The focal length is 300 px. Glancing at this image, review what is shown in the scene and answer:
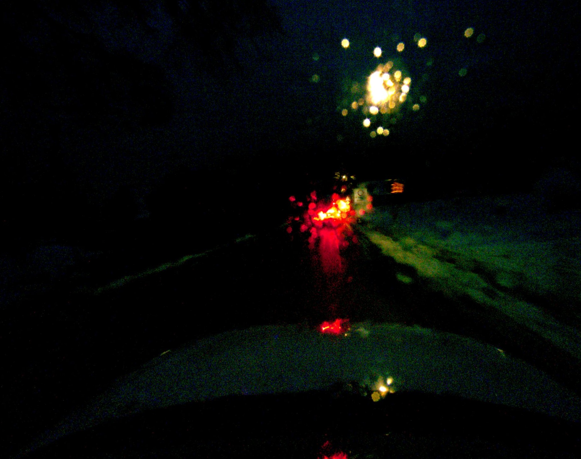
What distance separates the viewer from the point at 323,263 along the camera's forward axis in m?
8.79

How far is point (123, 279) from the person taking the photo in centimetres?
991

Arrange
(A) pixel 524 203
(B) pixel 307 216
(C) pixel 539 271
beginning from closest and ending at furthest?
(C) pixel 539 271 < (B) pixel 307 216 < (A) pixel 524 203

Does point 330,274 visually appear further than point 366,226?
No

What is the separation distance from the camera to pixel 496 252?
10.2 m

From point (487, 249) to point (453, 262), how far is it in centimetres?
467

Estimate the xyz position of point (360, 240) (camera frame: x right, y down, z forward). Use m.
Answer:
(6.74, 1.06, 28.47)

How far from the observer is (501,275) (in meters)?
6.68

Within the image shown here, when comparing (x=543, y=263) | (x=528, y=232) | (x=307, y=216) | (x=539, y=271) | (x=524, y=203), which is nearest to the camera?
(x=539, y=271)

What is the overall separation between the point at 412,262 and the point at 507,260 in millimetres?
3336

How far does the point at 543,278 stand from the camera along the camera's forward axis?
6523 mm

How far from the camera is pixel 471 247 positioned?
11632mm

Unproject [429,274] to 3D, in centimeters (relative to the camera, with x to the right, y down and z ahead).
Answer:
(315, 101, 656)

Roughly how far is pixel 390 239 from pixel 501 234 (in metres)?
5.60

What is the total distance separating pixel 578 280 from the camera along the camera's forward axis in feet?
20.0

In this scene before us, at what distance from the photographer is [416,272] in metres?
6.88

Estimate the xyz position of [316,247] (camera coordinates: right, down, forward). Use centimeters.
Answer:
(112, 71, 1235)

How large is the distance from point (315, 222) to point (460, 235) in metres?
12.9

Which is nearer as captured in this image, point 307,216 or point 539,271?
point 539,271

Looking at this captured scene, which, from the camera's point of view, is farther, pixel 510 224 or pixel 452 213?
pixel 452 213

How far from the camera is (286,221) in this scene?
45985 millimetres

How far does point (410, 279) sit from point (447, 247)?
7.00 metres

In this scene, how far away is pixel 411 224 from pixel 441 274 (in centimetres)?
1909
